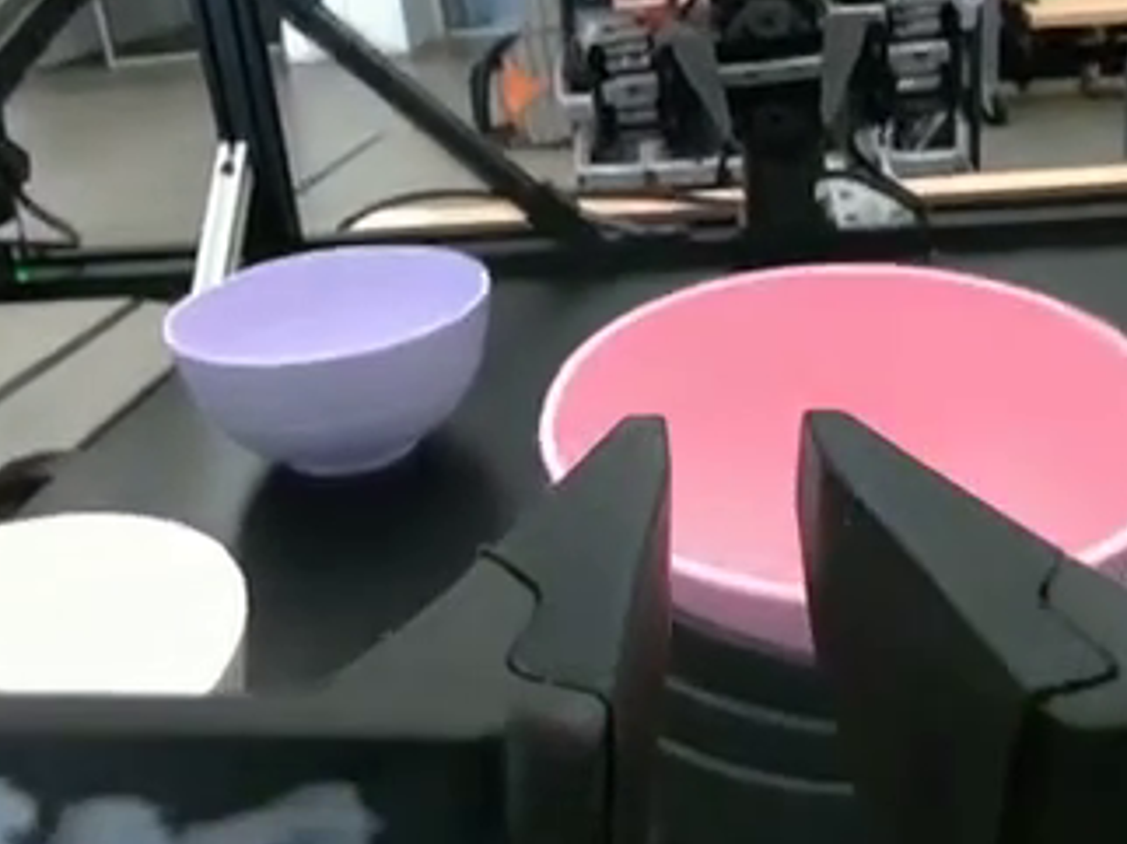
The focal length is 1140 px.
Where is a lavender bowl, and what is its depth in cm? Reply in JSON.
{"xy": [362, 386], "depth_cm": 46.8}
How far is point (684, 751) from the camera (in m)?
0.23
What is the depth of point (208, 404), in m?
0.48
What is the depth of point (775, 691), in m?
0.21
